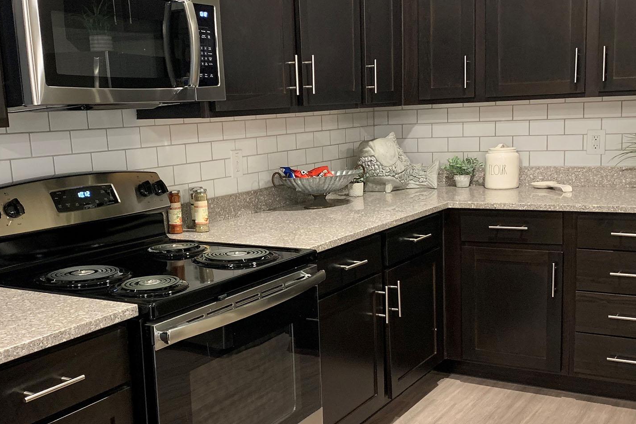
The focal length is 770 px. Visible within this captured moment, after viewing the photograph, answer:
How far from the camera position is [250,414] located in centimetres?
222

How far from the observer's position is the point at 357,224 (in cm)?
301

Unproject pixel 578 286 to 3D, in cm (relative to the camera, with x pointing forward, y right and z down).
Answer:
(349, 115, 33)

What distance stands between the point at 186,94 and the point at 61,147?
459mm

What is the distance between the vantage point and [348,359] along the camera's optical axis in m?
2.89

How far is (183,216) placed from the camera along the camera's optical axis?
3.06 metres

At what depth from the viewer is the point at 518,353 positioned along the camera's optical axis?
12.0 feet

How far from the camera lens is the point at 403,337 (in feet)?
11.0

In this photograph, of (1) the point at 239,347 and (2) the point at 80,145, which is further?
(2) the point at 80,145

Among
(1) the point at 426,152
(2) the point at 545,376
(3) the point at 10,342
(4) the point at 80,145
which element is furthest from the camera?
(1) the point at 426,152

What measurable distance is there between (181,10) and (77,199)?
0.69 m

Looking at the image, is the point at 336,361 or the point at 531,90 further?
the point at 531,90

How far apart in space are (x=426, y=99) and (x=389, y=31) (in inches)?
15.9

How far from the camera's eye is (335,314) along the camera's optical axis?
9.17 feet

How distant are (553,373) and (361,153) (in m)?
1.52

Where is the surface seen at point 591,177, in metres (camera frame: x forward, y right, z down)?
(4.01, 1.39, -0.17)

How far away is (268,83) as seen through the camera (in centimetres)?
300

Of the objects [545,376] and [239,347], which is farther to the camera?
[545,376]

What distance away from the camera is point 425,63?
4033 millimetres

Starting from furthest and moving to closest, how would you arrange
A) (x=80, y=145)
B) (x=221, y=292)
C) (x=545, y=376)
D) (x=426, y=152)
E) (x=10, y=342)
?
(x=426, y=152)
(x=545, y=376)
(x=80, y=145)
(x=221, y=292)
(x=10, y=342)

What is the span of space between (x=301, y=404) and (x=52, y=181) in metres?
1.08

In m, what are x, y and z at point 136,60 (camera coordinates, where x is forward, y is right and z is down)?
(2.31, -0.55, -0.46)

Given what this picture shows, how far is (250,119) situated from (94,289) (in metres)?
1.59
